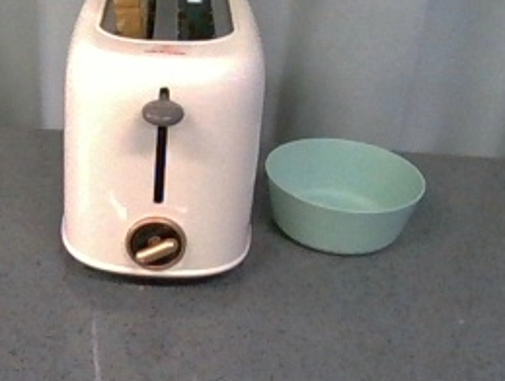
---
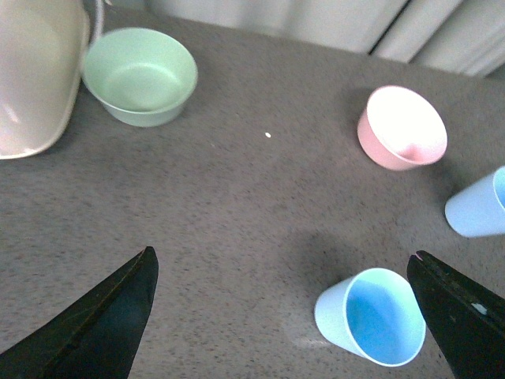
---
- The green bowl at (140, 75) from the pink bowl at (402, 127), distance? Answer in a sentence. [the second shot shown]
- Taking depth into account, the green bowl at (140, 75) and the pink bowl at (402, 127) are 35.9 cm apart.
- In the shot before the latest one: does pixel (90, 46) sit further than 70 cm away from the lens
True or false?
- false
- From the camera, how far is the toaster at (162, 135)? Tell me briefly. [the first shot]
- The depth at the toaster at (162, 135) is 47.1 cm.
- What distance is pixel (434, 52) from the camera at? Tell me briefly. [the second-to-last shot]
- Looking through the camera, pixel (434, 52) is about 74.6 cm away.
